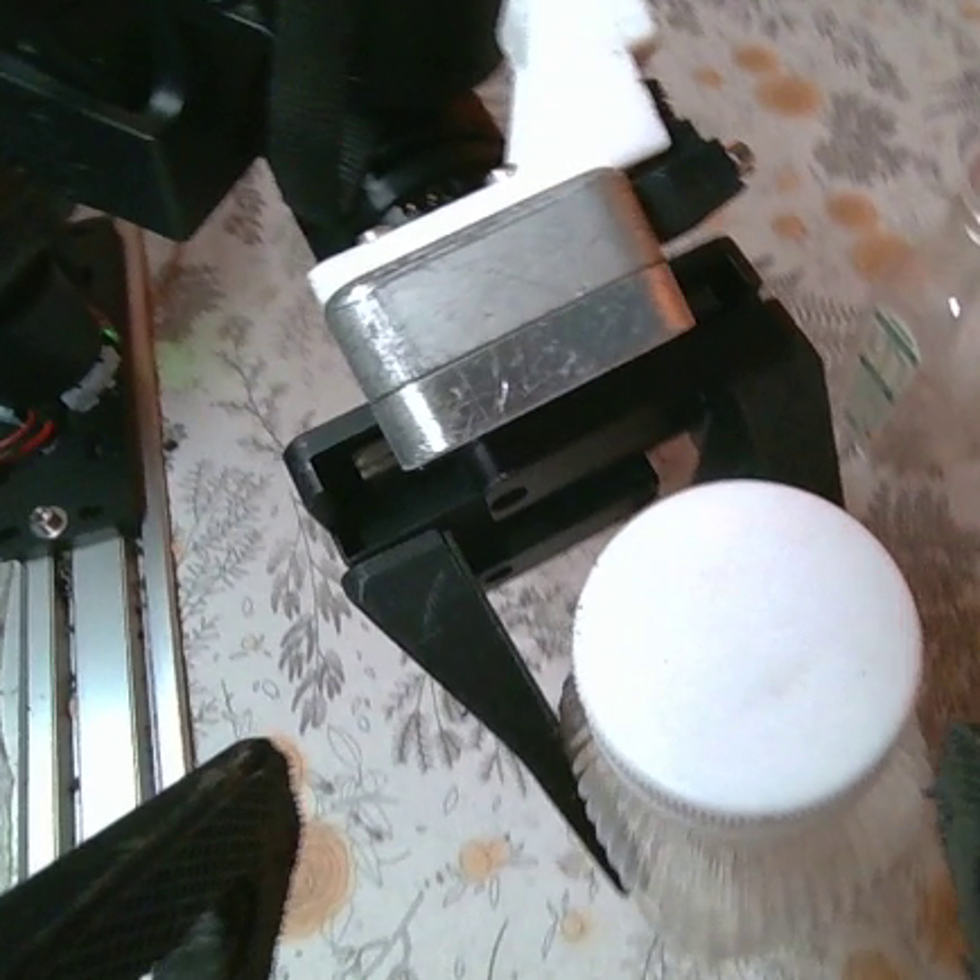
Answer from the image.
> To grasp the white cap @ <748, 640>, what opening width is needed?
Around 3.8 cm.
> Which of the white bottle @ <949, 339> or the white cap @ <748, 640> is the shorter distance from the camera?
The white cap.
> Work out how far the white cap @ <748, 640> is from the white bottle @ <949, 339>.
Around 27.3 cm.
